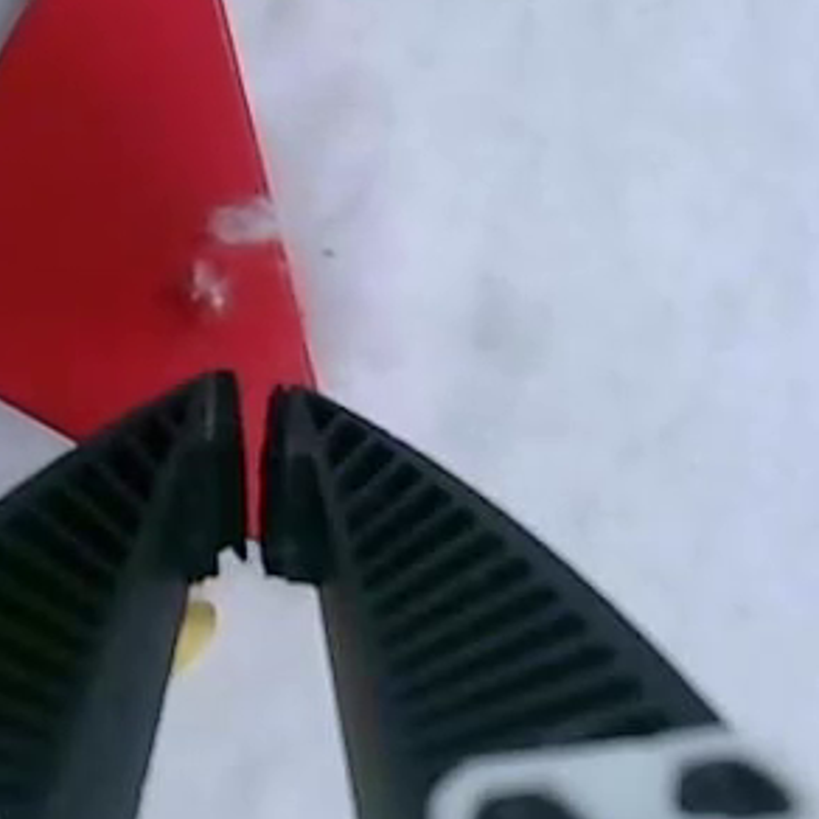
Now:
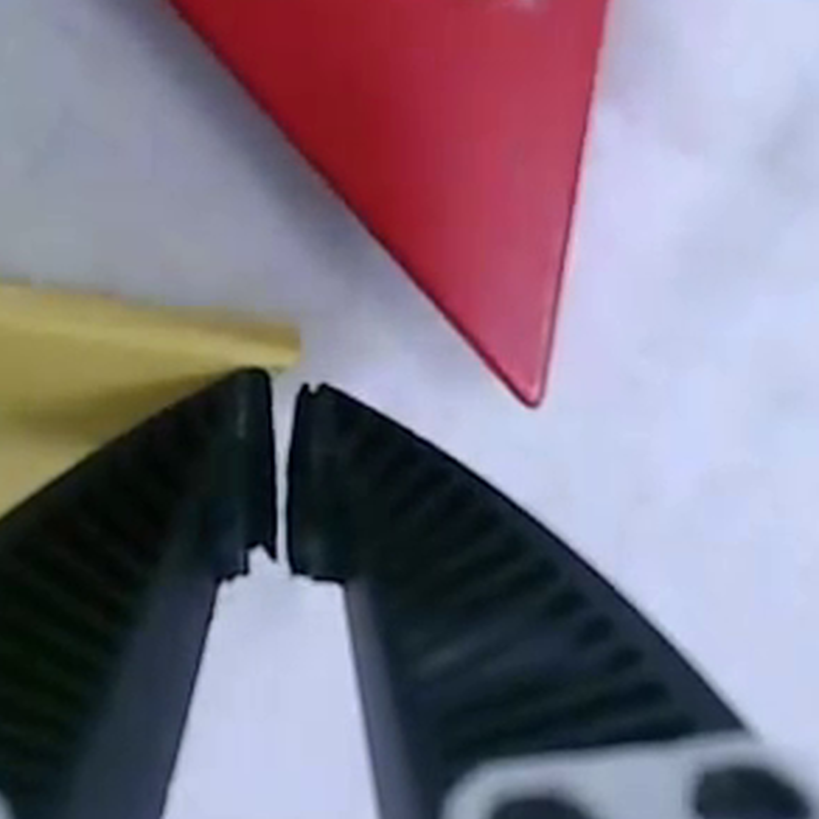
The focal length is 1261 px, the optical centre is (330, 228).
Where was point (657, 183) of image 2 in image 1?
[399, 394]
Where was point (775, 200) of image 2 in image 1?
[494, 378]
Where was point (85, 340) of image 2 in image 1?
hidden
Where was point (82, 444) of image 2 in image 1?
hidden
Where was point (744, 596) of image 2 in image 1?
hidden
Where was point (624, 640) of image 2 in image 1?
on the gripper
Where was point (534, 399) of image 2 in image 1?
hidden
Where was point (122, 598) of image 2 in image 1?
on the gripper
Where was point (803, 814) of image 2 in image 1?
on the gripper
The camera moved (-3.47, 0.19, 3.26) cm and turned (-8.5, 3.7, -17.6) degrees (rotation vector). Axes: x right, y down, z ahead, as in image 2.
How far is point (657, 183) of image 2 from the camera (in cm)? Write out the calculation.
Match in image 1: (399, 394)
Lens distortion: small
Without the rotation = (399, 394) rotated by (8.5, -3.7, 17.6) degrees = (294, 209)
Disparity in x = 294 - 657 = -363 px
Pixels from centre = 294 - 330 = -36 px
Depth = (focal length × move right - pixels from centre × move ahead) / disparity = (1261 × (-3.47) - (-36) × 3.26) / (-363) = (-4375.67 - (-117.36)) / (-363) = -4258.31 / (-363) = 11.7 cm
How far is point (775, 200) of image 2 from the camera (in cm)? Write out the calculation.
Match in image 1: (494, 378)
Lens distortion: small
Without the rotation = (494, 378) rotated by (8.5, -3.7, 17.6) degrees = (388, 222)
Disparity in x = 388 - 775 = -387 px
Pixels from centre = 388 - 330 = 58 px
Depth = (focal length × move right - pixels from centre × move ahead) / disparity = (1261 × (-3.47) - 58 × 3.26) / (-387) = (-4375.67 - 189.08) / (-387) = -4564.75 / (-387) = 11.8 cm
